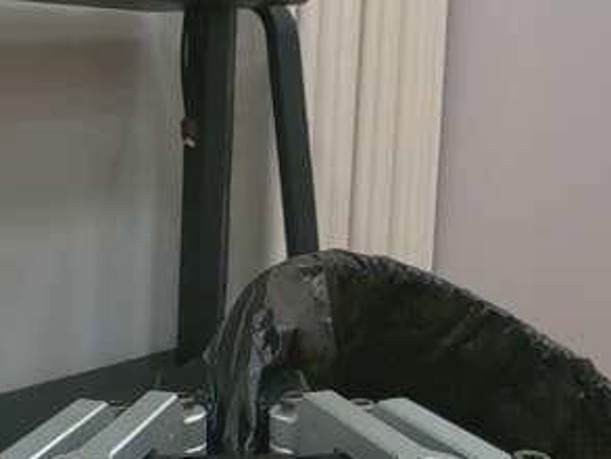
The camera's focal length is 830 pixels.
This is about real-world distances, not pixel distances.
distance from the spot at column 178, row 132 to the spot at column 572, row 307 is roughly 648 millimetres
distance from the spot at column 80, row 301 to the spot at column 63, row 69 is roughly 314 millimetres
distance from the spot at column 336, row 65 to the spot at column 449, row 339 is roughly 907 millimetres
For the spot at column 449, row 339 versus the spot at column 572, row 307, closer to the camera is the spot at column 449, row 339.
